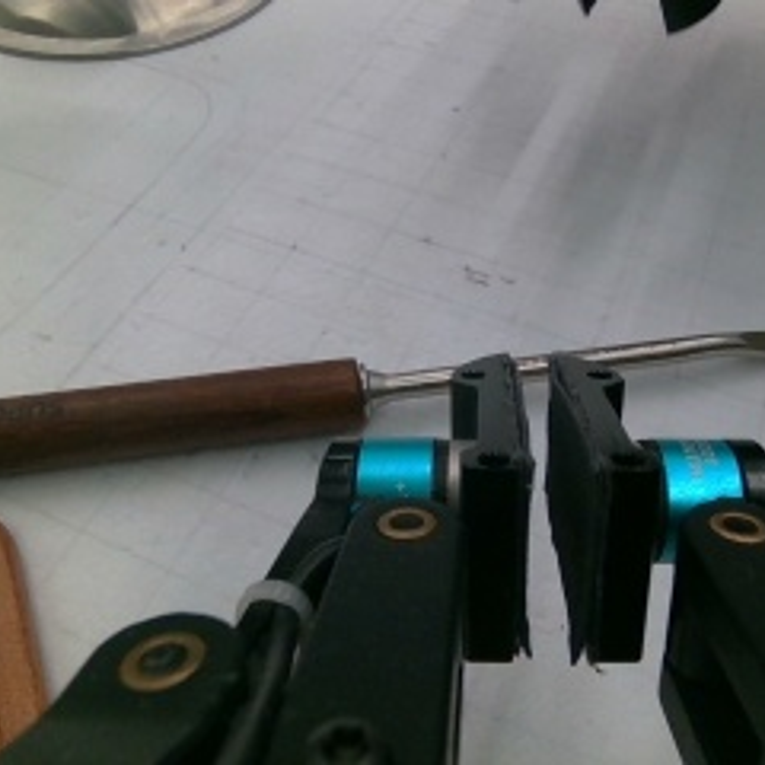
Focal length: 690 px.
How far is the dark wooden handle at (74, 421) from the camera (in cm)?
15.8
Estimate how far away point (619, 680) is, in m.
0.14
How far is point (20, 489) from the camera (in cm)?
16.0
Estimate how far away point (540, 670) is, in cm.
14.3
